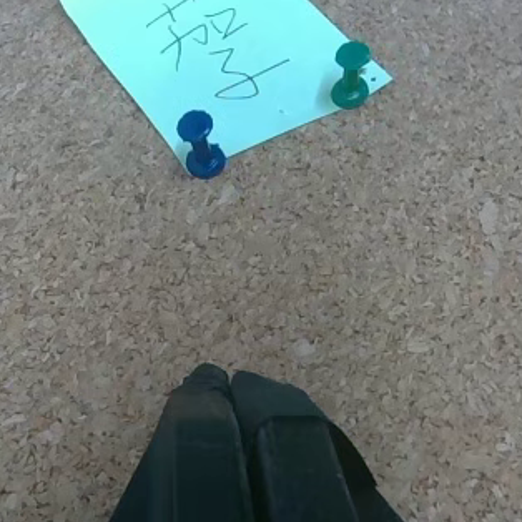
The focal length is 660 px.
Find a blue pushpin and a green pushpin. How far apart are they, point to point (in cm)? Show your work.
Blue pushpin: pixel (205, 147), depth ≈ 12.4 cm
Green pushpin: pixel (353, 80), depth ≈ 13.5 cm
Difference in the image plane ≈ 3.6 cm
Depth difference = 13.5 − 12.4 = 1.1 cm
Total distance = √(difference in the image plane² + depth difference²) = √(3.6² + 1.1²) = 3.8 cm
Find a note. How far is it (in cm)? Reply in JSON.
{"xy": [208, 30], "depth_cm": 15.1}
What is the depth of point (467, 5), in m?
0.153
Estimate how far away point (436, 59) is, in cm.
14.4
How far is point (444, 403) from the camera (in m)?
0.105
